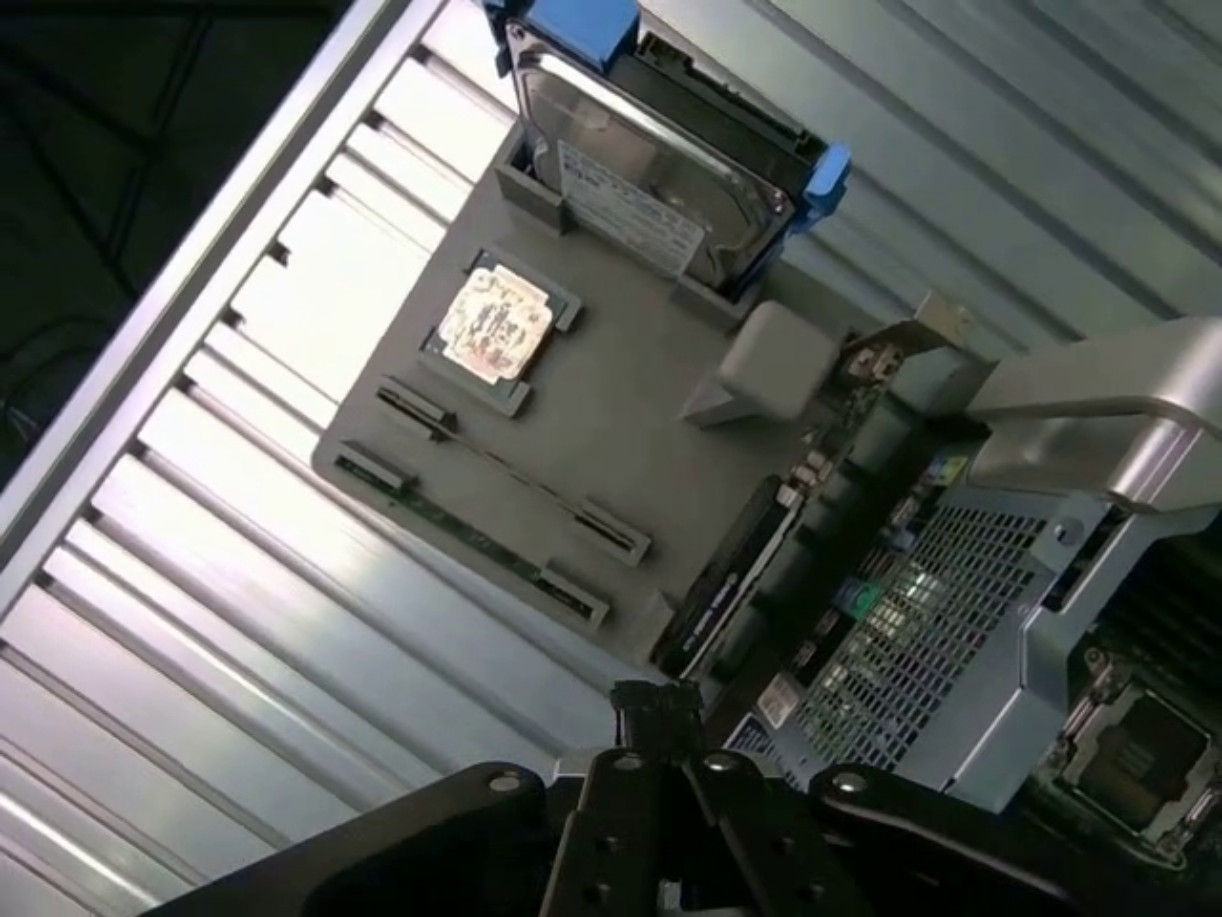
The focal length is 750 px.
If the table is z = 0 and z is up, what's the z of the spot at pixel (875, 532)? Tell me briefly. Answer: It's 1.7 centimeters up.
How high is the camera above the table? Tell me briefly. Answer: It's 37.2 centimeters up.
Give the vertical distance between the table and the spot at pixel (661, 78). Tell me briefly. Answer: Its height is 15.5 centimeters.
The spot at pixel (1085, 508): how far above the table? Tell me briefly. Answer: It's 15.5 centimeters up.
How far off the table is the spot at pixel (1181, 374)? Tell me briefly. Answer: It's 16.3 centimeters up.
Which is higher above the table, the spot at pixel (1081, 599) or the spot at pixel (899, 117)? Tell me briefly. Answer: It's the spot at pixel (1081, 599).
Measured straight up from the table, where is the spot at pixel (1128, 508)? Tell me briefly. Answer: It's 15.5 centimeters up.
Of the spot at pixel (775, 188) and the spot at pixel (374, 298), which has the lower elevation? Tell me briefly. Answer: It's the spot at pixel (374, 298).
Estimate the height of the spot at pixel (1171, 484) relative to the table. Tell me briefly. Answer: It's 16.4 centimeters up.
